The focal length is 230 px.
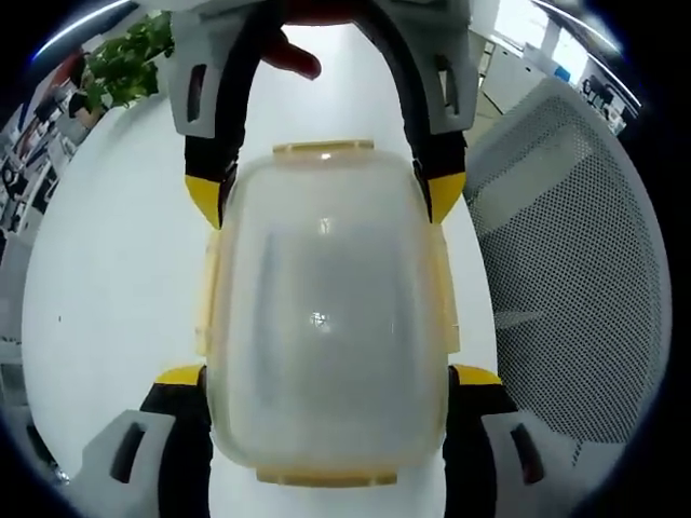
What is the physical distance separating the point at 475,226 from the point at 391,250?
0.133 meters

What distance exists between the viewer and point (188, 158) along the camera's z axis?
0.322 feet

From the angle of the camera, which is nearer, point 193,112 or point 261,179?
point 193,112

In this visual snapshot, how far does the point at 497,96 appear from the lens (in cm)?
148.0

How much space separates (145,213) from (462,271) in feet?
1.155

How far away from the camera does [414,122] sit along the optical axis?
0.307ft

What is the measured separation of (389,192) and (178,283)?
0.198 meters

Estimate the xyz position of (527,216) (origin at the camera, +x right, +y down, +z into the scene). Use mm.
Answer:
(181, -42, 159)

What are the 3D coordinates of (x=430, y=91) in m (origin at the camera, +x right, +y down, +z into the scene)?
(0.041, -0.075, 0.075)

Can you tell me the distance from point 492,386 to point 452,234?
0.142m

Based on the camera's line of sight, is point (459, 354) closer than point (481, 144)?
Yes

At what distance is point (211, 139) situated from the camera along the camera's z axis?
9.1 cm

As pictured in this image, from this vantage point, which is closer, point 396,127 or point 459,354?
point 459,354

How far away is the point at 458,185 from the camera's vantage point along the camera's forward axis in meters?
0.117

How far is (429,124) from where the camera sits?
0.292 feet

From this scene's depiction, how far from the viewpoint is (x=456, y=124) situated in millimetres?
87

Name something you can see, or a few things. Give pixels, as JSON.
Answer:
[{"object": "mesh chair", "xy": [561, 270]}, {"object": "green plant", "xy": [124, 59]}, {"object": "white table", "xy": [108, 248]}, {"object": "clear container", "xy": [324, 324]}, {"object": "yellow latches", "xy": [205, 291]}]

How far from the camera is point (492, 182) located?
0.189 m
